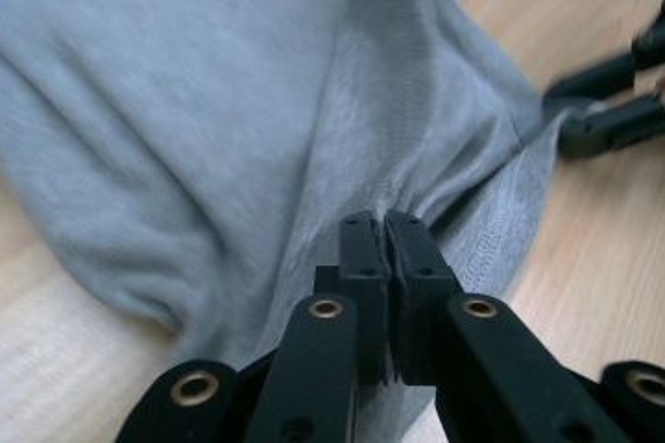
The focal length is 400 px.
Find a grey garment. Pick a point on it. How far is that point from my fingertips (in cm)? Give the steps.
Where the fingertips would meet: at (372, 248), depth ≈ 11.4 cm
Grey garment: at (189, 126), depth ≈ 14.7 cm
Ahead = object depth − fingertip depth = 14.7 − 11.4 = 3.3 cm
Right of the fingertips ≈ -6.4 cm
Down from the fingertips ≈ -4.3 cm
Distance = √(ahead² + right² + down²) = √(3.3² + (-6.4)² + (-4.3)²) = 8.4 cm
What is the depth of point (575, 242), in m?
0.182
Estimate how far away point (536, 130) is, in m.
0.198
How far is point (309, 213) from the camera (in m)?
0.140
